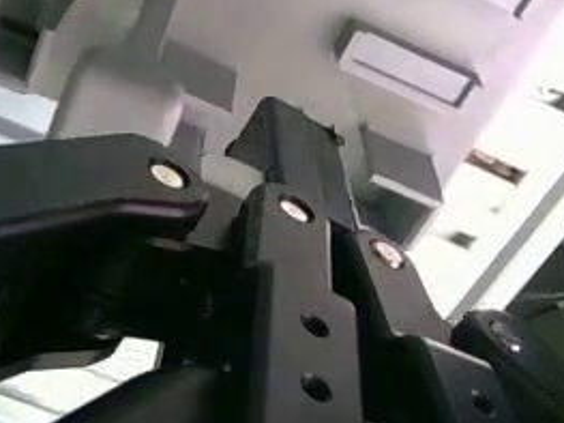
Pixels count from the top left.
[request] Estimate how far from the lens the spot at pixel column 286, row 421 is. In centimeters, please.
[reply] 8.0
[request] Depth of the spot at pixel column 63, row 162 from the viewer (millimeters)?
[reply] 107
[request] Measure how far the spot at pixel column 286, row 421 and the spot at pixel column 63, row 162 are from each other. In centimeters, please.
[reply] 4.7
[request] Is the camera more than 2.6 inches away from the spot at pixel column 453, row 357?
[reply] yes
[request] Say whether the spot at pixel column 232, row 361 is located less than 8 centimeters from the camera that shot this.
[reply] no
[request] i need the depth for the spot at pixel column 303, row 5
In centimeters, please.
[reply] 33.7
